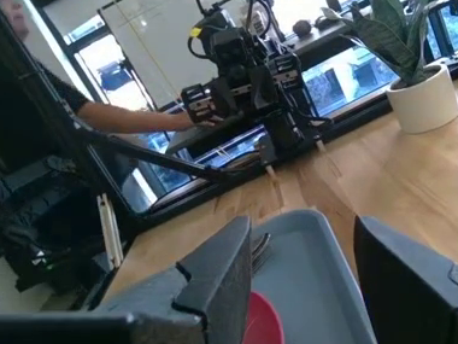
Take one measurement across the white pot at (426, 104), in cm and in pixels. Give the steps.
Physical size: about 8.9 cm
Edges: (396, 113), (453, 88)
Size in the image = sqrt((453 - 396)^2 + (113 - 88)^2) = 62 px
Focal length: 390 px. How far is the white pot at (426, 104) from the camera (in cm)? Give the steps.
Distance = focal length * physical size / size in the image = 390 * 8.9 / 62 = 56.0 cm
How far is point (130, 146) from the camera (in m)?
0.745
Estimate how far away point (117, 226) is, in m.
0.775
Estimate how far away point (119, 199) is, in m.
0.774
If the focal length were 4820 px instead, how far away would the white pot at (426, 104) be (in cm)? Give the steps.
Distance = focal length * physical size / size in the image = 4820 * 8.9 / 62 = 691.9 cm
